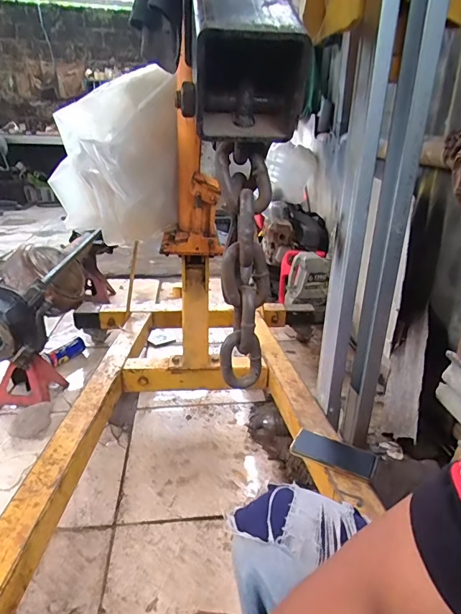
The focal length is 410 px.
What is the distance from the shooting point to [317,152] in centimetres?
185.8

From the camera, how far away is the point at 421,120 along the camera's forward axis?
27.60 inches

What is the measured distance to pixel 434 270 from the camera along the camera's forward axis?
3.739ft

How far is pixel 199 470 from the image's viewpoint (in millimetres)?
1027

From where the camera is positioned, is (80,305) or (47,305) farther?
(80,305)

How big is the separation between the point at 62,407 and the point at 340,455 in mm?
848

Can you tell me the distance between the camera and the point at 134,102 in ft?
2.901

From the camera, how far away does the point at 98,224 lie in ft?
3.269

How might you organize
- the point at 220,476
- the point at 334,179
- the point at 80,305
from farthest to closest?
the point at 334,179 → the point at 80,305 → the point at 220,476

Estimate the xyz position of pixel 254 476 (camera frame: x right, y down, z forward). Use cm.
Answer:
(5.9, 41.5, 100.3)

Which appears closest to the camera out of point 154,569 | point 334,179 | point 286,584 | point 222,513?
point 286,584

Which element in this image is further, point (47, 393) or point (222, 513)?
point (47, 393)

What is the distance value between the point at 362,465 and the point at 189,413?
583 millimetres

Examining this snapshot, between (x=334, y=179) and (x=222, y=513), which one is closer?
(x=222, y=513)

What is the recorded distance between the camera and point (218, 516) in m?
0.902

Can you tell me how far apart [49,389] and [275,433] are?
718mm

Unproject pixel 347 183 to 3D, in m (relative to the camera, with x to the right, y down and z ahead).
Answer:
(0.214, -0.224, 0.746)

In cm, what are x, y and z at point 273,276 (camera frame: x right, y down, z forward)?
(22.7, -16.2, 218.2)

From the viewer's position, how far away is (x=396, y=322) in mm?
1275

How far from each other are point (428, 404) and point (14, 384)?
1.267 meters

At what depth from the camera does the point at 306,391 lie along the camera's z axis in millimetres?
1052

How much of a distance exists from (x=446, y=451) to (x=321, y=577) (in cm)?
90.4

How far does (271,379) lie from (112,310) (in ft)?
2.189
